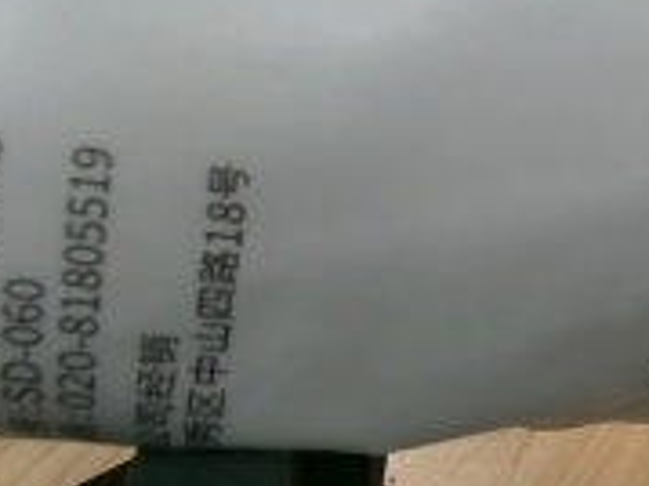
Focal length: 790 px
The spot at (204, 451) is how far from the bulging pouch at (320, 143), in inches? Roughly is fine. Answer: It comes to 1 in.
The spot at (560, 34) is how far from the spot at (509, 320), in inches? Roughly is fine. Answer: It comes to 1 in.
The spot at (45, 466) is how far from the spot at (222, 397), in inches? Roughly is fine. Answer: It comes to 5 in.
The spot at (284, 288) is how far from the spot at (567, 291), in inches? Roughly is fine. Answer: It comes to 1 in.
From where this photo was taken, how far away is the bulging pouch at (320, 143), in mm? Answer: It's about 56 mm away.
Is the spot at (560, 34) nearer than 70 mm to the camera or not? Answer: yes
